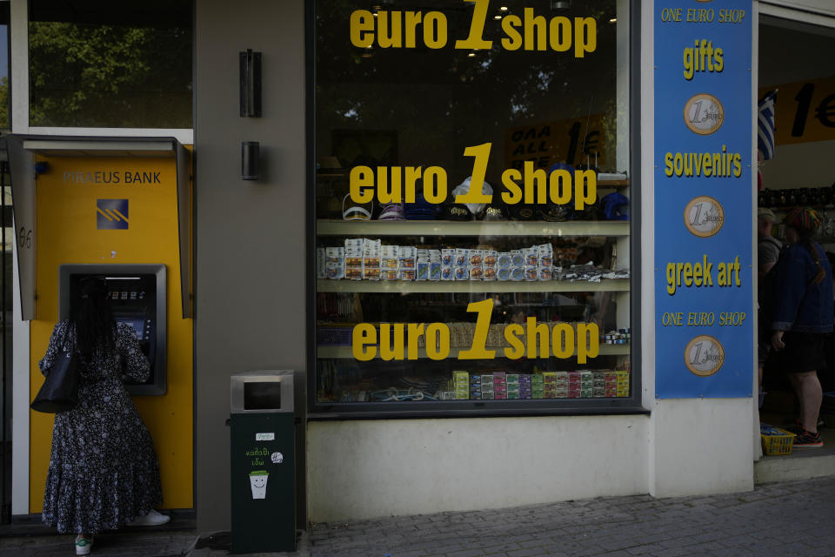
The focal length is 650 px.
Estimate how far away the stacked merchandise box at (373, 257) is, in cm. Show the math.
Opposite edges: (371, 239), (371, 280)
Actual size ≈ 32.9 cm
Size in the image = 280 − 239 = 41 px
Depth = focal length × actual size / size in the image = 650 × 32.9 / 41 = 521.6 cm
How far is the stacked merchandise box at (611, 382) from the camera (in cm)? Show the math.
Opposite edges: (610, 370), (610, 397)
Actual size ≈ 21.7 cm
Size in the image = 397 − 370 = 27 px
Depth = focal length × actual size / size in the image = 650 × 21.7 / 27 = 522.4 cm
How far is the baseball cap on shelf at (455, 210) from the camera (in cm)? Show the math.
Opposite edges: (443, 214), (472, 214)
Actual size ≈ 24.1 cm
Size in the image = 472 − 443 = 29 px
Depth = focal length × actual size / size in the image = 650 × 24.1 / 29 = 540.2 cm
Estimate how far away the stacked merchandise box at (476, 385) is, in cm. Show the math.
Opposite edges: (475, 374), (475, 399)
Actual size ≈ 20.1 cm
Size in the image = 399 − 374 = 25 px
Depth = focal length × actual size / size in the image = 650 × 20.1 / 25 = 522.6 cm
